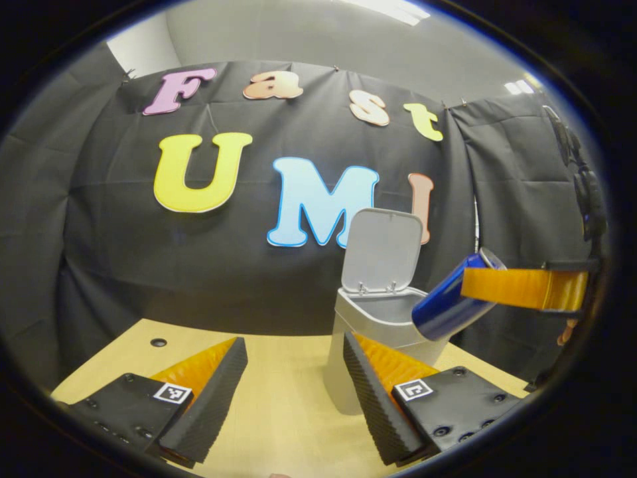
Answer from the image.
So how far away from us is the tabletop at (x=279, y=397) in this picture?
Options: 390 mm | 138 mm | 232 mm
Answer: 390 mm
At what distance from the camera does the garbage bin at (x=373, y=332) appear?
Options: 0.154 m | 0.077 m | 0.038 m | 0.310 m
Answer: 0.310 m
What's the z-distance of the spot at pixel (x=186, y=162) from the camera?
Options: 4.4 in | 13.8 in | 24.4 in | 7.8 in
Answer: 24.4 in
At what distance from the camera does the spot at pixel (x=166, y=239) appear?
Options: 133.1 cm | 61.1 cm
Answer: 61.1 cm
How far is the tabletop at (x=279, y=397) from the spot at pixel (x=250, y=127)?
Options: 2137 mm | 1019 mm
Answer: 1019 mm
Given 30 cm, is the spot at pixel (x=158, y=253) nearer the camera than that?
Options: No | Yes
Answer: No
